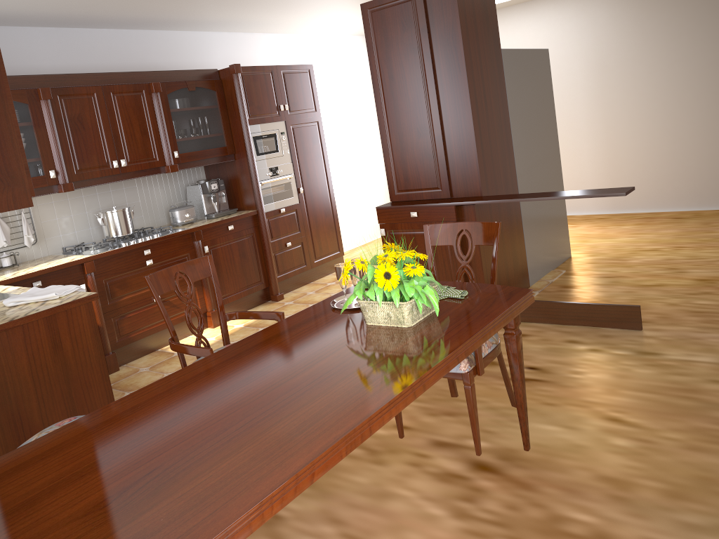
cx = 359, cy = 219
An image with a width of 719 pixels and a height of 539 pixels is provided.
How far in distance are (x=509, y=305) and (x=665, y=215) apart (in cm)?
515

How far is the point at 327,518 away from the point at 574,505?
87cm

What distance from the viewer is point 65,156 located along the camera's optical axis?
416cm

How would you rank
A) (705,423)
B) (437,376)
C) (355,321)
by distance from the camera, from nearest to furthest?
1. (437,376)
2. (355,321)
3. (705,423)

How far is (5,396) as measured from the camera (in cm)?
254

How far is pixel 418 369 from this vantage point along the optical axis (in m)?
1.55

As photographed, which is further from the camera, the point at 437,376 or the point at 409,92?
the point at 409,92

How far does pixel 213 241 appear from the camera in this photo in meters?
4.96

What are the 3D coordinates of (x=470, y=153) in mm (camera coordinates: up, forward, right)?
(435, 4060, 728)

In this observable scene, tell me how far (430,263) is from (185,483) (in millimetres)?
1494

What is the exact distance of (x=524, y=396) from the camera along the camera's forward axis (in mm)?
2084

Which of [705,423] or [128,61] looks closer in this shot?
[705,423]

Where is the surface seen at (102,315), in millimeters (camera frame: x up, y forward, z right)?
(-645, 4185, -1730)

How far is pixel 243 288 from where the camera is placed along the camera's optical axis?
5.20 meters

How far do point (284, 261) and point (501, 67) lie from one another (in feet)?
8.27

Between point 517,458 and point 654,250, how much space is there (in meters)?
3.27

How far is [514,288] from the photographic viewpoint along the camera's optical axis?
210 cm

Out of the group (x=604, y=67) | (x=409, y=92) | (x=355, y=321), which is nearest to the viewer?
(x=355, y=321)

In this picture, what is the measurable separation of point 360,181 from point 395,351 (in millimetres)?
5784

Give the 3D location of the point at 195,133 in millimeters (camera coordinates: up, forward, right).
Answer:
(695, 5005, -1322)

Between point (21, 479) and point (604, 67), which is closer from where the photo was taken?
point (21, 479)

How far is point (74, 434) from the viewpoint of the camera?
4.90ft

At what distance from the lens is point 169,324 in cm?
240
